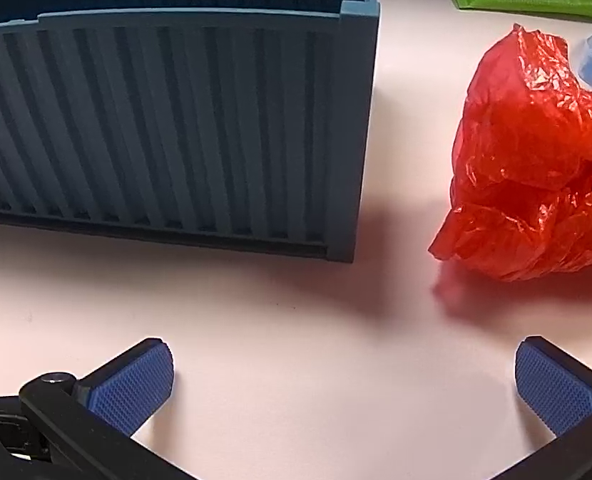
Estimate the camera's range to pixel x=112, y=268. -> It's about 18.5 centimeters away.
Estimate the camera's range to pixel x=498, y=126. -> It's about 13.6 centimeters away.
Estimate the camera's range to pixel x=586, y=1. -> It's about 29.5 centimeters away.
